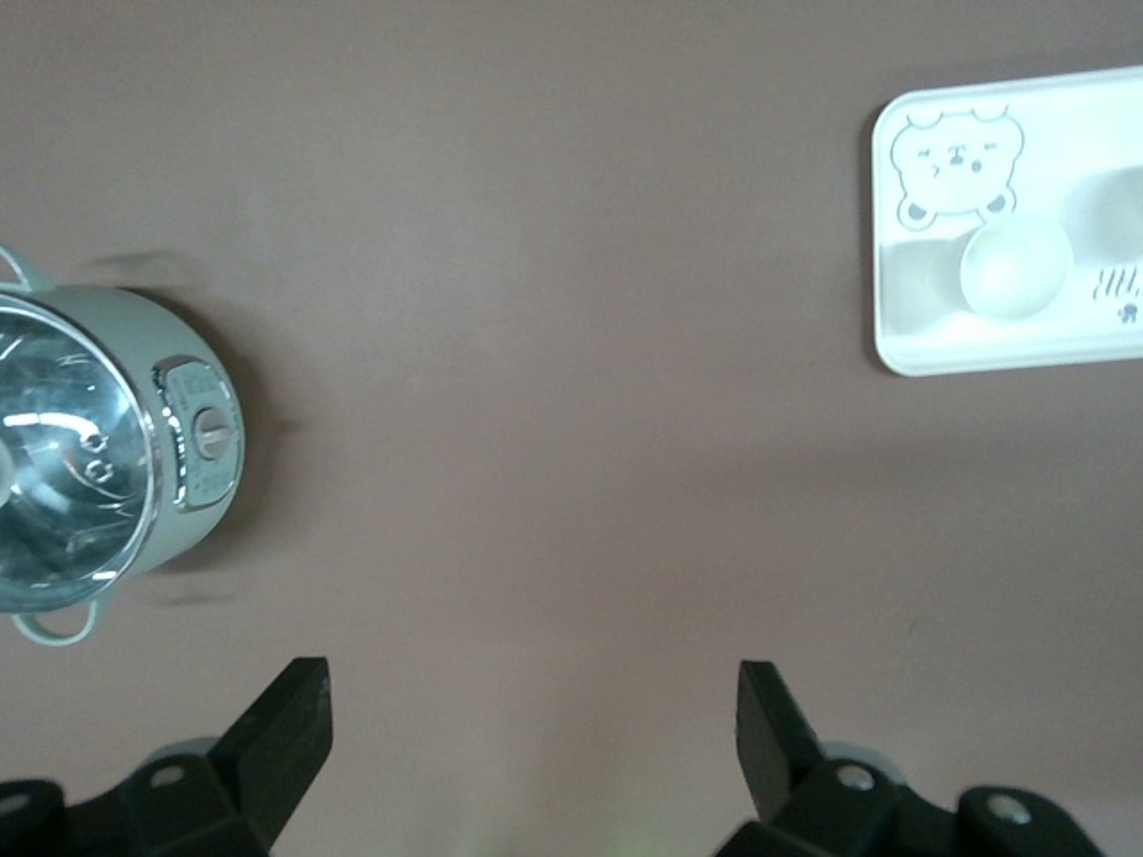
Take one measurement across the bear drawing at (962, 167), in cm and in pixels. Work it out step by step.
Physical size ≈ 8.9 cm
Edges: (901, 175), (1014, 161)
Apparent size = sqrt((1014 - 901)^2 + (175 - 161)^2) = 114 px
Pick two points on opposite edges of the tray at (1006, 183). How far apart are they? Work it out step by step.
Physical size ≈ 22.3 cm
Edges: (1006, 82), (1012, 366)
Apparent size = sqrt((1012 - 1006)^2 + (366 - 82)^2) = 284 px
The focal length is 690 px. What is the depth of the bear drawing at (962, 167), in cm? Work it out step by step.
Depth = focal length * physical size / apparent size = 690 * 8.9 / 114 = 53.9 cm
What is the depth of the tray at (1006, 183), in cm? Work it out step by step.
Depth = focal length * physical size / apparent size = 690 * 22.3 / 284 = 54.2 cm
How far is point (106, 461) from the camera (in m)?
0.554
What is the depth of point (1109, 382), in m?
0.577
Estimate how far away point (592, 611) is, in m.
0.640
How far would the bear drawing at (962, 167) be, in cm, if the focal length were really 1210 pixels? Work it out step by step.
Depth = focal length * physical size / apparent size = 1210 * 8.9 / 114 = 94.5 cm
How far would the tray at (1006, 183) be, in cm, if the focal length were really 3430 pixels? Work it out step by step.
Depth = focal length * physical size / apparent size = 3430 * 22.3 / 284 = 269.3 cm
